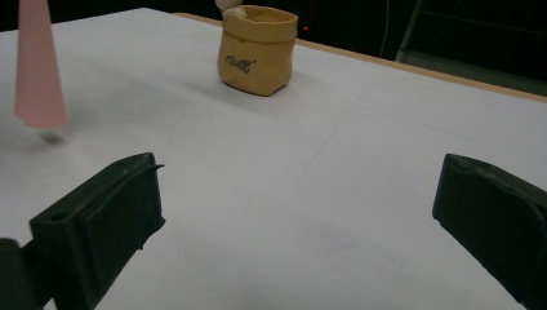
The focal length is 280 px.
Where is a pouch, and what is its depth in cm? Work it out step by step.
Position in the image: (258, 49)
Edge pixels: (219, 48), (293, 48)
Apparent size = 293 - 219 = 74 px
Actual size ≈ 7.9 cm
Depth = focal length * actual size / apparent size = 280 * 7.9 / 74 = 29.9 cm
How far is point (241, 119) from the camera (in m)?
0.268
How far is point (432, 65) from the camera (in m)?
1.523
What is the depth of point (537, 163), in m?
0.245
